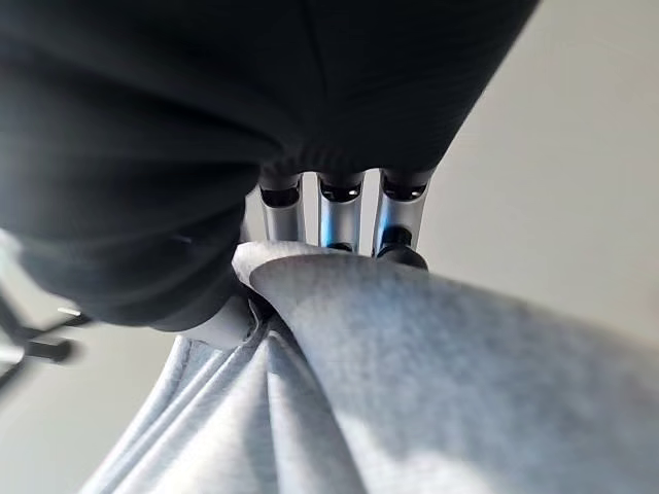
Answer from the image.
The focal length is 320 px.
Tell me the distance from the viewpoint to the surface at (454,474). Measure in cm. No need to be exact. About 6 centimeters.
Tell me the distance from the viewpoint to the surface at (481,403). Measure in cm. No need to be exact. About 7 centimeters.
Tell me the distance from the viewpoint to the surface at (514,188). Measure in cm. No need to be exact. About 42 centimeters.
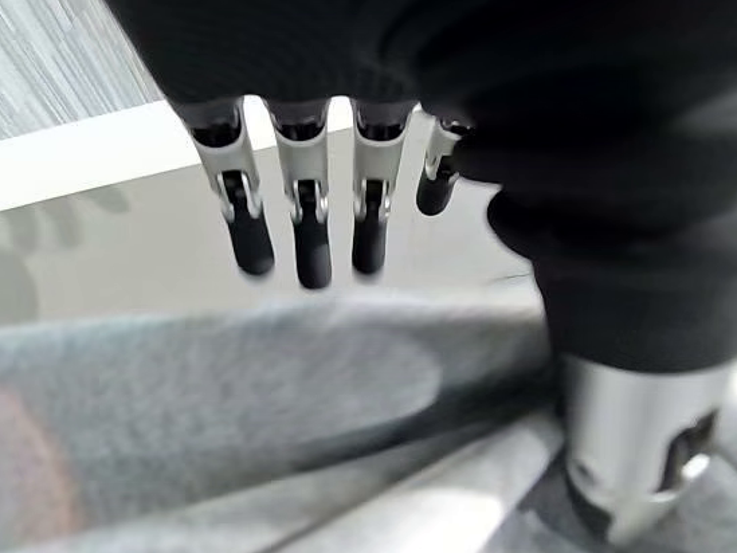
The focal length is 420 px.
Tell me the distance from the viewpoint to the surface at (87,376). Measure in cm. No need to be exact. About 12 centimeters.
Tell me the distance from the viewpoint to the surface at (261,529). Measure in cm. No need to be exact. About 9 centimeters.
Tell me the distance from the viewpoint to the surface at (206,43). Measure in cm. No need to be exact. About 8 centimeters.
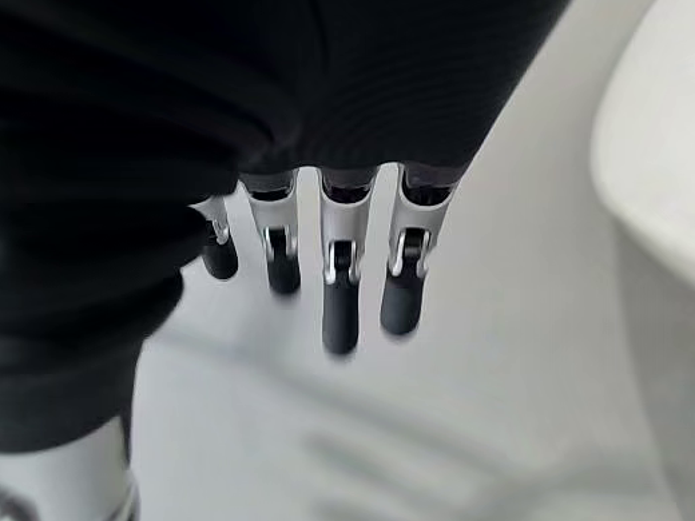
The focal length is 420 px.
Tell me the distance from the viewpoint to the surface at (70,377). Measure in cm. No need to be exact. About 6 centimeters.
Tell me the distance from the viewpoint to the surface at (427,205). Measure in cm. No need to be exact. About 14 centimeters.
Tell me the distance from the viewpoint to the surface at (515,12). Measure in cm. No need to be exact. About 7 centimeters.
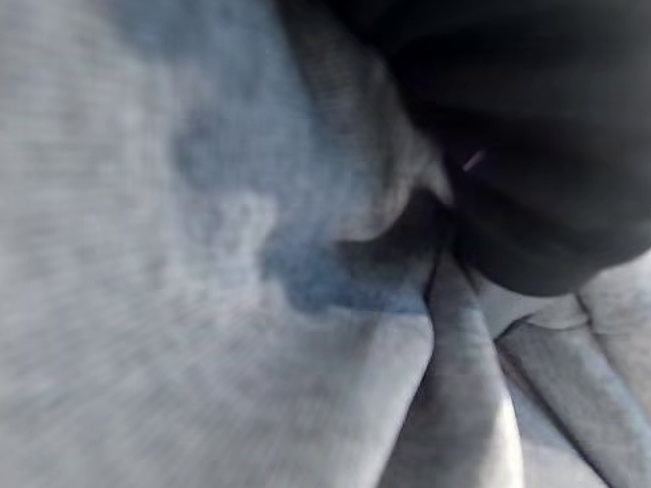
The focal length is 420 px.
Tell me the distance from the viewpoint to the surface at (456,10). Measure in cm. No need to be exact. About 5 centimeters.
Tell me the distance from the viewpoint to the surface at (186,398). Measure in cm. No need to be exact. About 8 centimeters.
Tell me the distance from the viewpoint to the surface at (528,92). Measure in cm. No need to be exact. About 5 centimeters.
